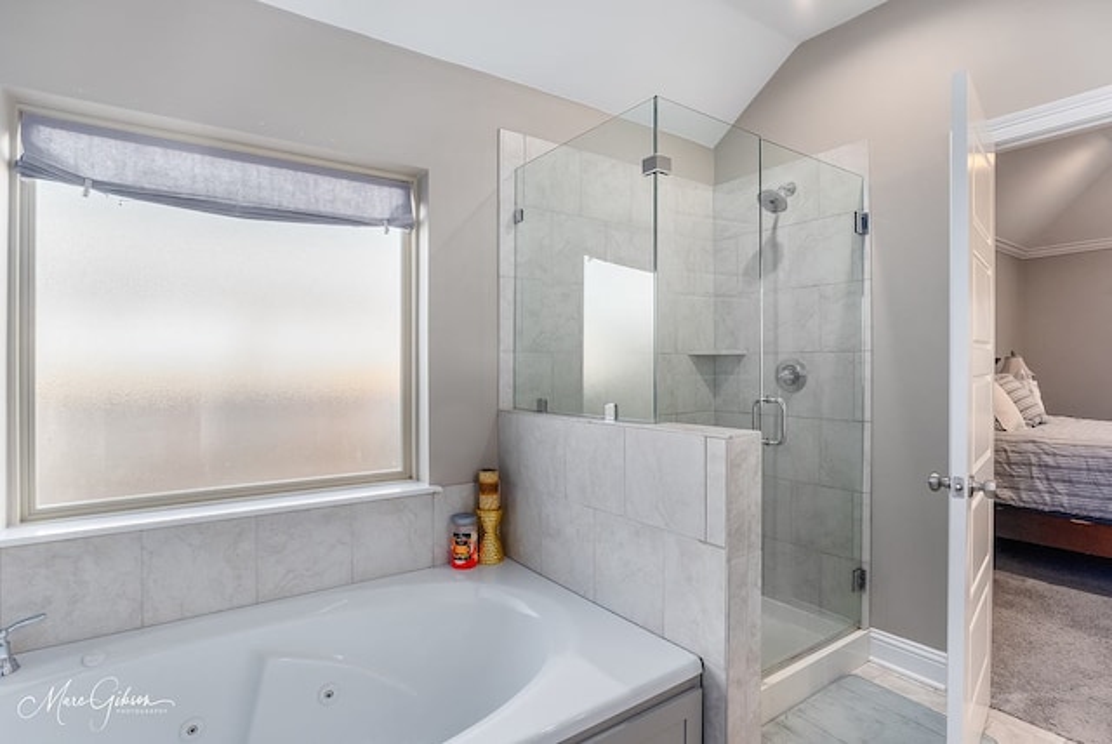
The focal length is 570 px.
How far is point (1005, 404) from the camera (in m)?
3.845
